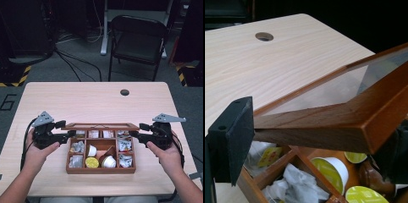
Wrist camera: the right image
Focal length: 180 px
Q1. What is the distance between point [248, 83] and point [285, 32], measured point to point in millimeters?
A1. 252

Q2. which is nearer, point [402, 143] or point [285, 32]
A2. point [402, 143]

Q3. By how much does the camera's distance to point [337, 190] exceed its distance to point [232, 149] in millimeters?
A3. 128

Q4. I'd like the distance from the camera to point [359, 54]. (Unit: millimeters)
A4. 540

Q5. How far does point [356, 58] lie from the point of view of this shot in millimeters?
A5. 523

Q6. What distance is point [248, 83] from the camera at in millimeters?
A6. 349

